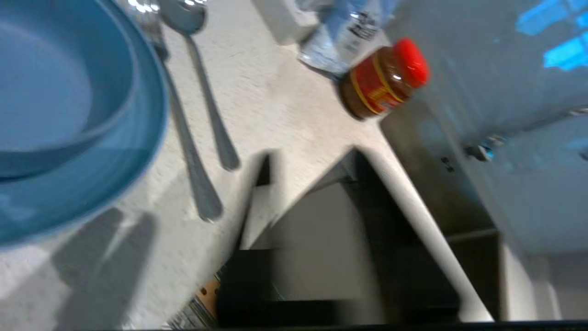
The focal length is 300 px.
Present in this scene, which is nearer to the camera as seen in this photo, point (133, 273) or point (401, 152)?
point (133, 273)

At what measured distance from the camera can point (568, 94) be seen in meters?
0.704

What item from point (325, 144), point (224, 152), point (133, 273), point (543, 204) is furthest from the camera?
point (543, 204)

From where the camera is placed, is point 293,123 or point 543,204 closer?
point 293,123

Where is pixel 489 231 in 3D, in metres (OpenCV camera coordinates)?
(0.546, 0.172, 0.813)

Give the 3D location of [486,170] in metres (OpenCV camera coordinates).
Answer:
(0.561, 0.005, 0.848)

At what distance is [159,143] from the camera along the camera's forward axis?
18.7 centimetres

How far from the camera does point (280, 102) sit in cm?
31.9

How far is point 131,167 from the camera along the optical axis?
18.1 cm

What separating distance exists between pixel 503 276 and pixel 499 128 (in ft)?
1.247

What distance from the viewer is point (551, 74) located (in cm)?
70.7

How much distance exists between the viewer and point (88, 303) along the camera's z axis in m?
0.151

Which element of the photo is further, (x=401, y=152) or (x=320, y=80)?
(x=401, y=152)

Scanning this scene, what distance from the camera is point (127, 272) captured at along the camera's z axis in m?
0.167

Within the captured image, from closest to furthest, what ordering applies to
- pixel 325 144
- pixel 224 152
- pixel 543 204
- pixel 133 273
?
pixel 133 273, pixel 224 152, pixel 325 144, pixel 543 204

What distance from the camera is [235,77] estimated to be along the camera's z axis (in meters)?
0.283

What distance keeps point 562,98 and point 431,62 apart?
31.7 cm

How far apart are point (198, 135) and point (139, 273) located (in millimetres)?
106

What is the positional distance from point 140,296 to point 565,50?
37.13 inches

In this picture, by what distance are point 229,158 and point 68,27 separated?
13.2 centimetres

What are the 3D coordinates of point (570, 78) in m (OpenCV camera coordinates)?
(0.657, -0.212, 0.694)

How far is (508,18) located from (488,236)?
556 mm

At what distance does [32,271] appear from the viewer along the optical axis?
5.57 inches
